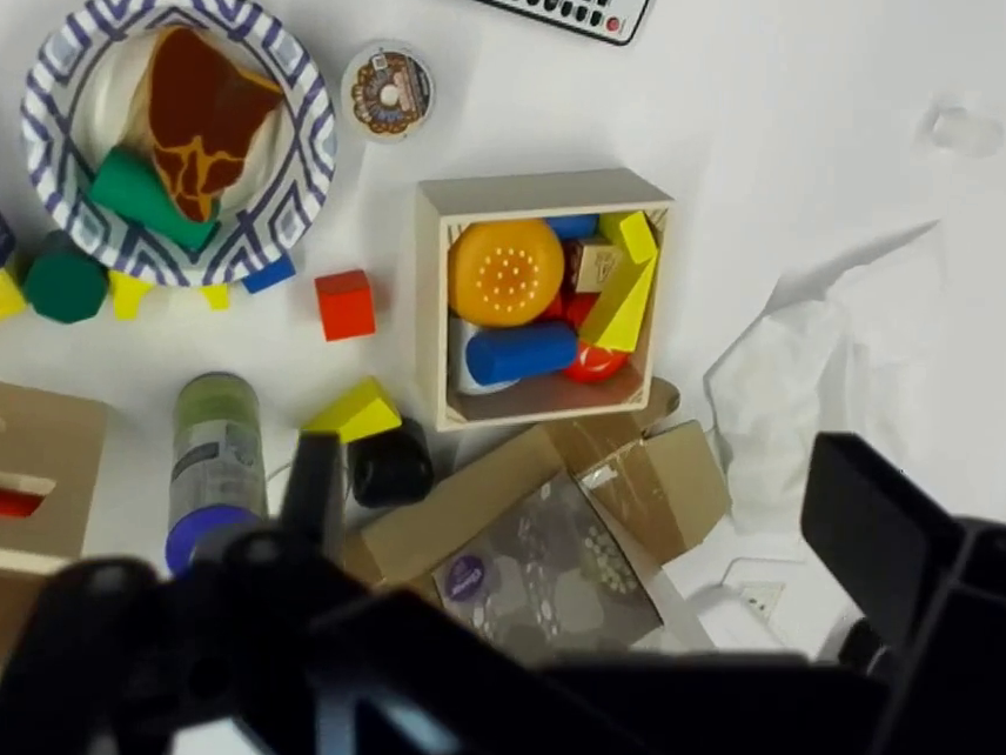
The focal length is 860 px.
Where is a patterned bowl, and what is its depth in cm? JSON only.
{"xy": [303, 162], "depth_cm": 45.5}
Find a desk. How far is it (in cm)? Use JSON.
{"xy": [778, 82], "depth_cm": 51.5}
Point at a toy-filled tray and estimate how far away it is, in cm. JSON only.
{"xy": [544, 193], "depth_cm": 47.9}
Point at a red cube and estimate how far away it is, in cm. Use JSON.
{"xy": [344, 306], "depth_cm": 49.6}
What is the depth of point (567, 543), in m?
0.55
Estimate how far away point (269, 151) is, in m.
0.47
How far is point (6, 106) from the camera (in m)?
0.44
